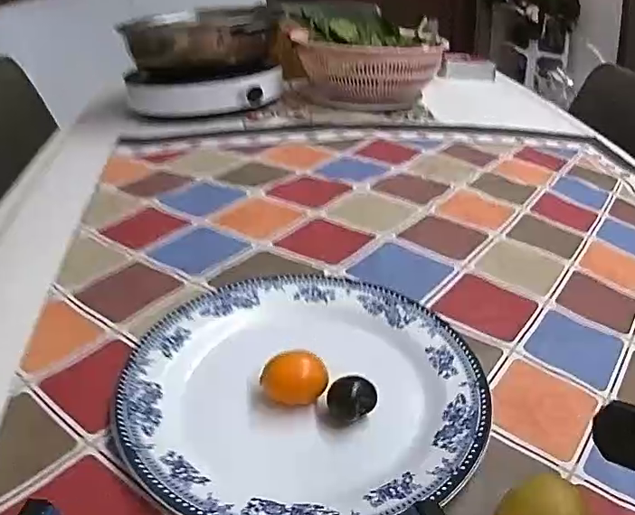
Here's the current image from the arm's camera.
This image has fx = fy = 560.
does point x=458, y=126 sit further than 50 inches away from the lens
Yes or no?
no

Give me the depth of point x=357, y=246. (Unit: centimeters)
Somewhere near 47.8 centimeters.

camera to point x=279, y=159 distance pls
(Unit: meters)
Looks like 0.657 meters.

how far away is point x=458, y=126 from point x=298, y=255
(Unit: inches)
Somewhere around 17.9 inches.

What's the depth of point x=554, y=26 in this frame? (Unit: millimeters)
It's 1949 millimeters away.

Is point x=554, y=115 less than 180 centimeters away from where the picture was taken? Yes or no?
yes

